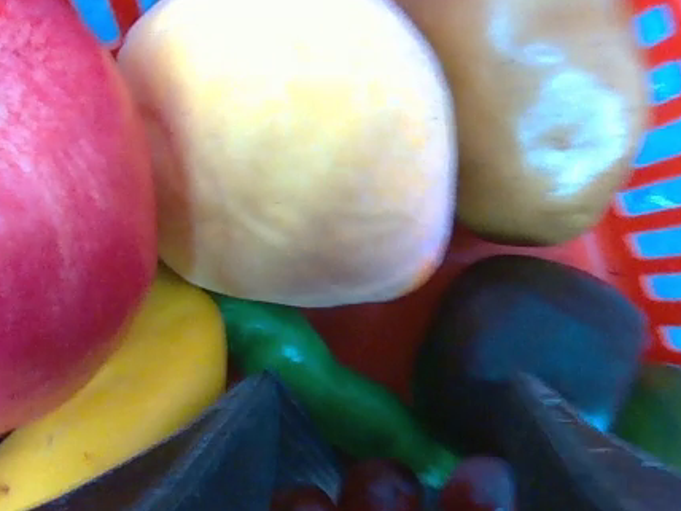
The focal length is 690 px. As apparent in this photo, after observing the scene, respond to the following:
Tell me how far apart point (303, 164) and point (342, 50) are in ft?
0.074

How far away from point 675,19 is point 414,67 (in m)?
0.076

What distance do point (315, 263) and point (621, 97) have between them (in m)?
0.081

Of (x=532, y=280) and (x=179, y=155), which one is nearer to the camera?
(x=179, y=155)

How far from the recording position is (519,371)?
0.457 feet

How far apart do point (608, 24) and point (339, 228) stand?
79 millimetres

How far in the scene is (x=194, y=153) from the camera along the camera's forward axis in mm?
129

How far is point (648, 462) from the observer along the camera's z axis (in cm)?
9.1

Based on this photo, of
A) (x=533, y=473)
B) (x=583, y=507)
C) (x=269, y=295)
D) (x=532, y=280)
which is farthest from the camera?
(x=532, y=280)

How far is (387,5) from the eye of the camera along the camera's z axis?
13.9 cm

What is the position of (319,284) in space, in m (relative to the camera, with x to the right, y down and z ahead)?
(-0.004, 0.006, 0.139)

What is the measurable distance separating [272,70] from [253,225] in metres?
0.028

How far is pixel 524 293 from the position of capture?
0.160 m

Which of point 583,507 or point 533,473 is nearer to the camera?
point 583,507

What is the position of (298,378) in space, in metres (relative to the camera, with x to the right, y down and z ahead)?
(-0.009, 0.026, 0.146)

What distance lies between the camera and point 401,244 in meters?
0.136

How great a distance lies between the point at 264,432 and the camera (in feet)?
0.457

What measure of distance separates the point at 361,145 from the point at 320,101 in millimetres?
11

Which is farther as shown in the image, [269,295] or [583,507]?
[269,295]

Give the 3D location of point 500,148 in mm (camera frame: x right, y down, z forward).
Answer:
(36, -24, 152)

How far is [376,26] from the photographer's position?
0.441 feet

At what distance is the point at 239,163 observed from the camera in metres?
0.128

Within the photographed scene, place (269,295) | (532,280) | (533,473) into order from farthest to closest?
(532,280) → (269,295) → (533,473)
